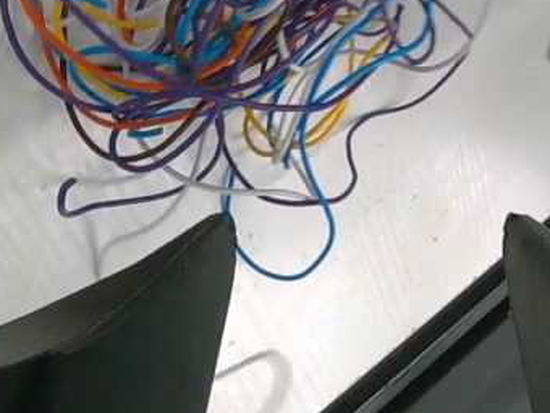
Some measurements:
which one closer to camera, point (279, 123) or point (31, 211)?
point (31, 211)
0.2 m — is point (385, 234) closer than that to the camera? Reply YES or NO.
NO
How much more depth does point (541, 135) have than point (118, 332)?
approx. 0.234 m
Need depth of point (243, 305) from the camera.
approx. 0.254 m
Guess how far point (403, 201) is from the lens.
approx. 0.282 m
